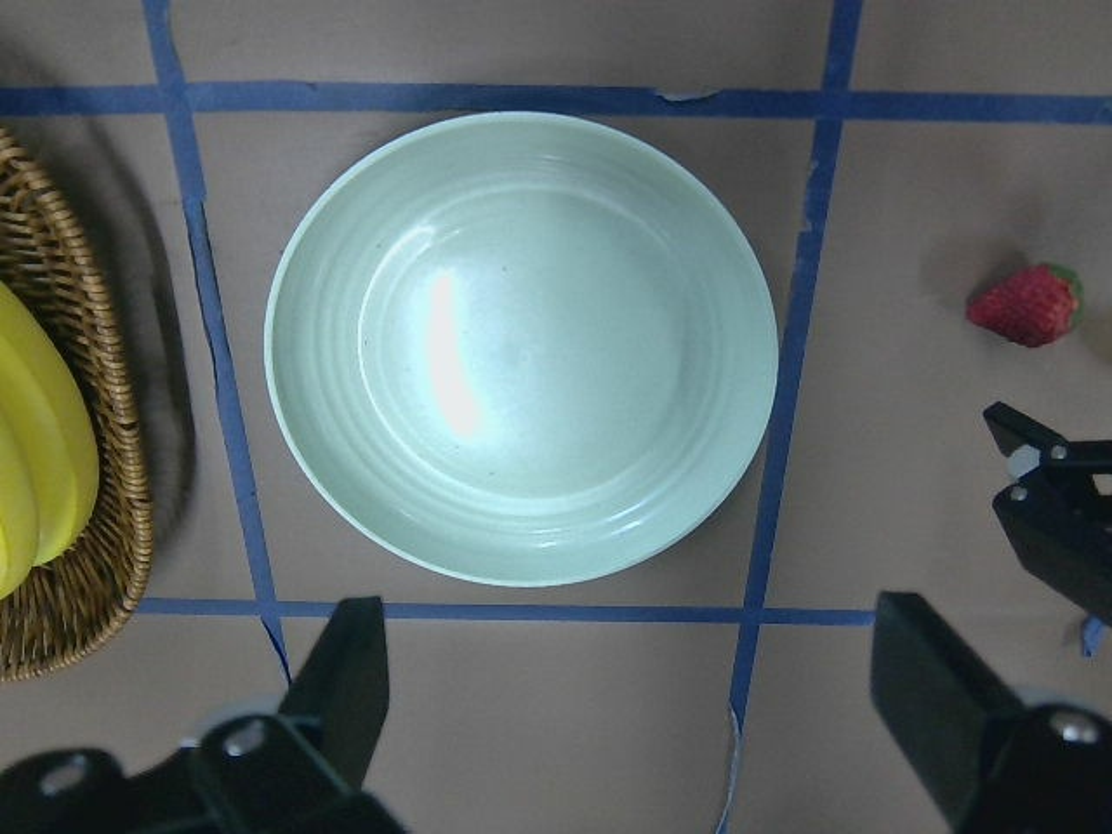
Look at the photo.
Which way should I slide the picture under the crop box to centre the strawberry at 1032,308, left or right?
Left.
Someone directly behind the camera, looking where it looks, wants to face the strawberry at 1032,308. Should they turn right or left?
Right.
Claim one: the plate at 518,337 is bigger than the strawberry at 1032,308. Claim two: the strawberry at 1032,308 is bigger than the plate at 518,337. Which claim is false, claim two or claim one?
Claim two.
If a report wrongly lists one of the plate at 518,337 or the strawberry at 1032,308 as the smaller, which one does it list?
The plate.
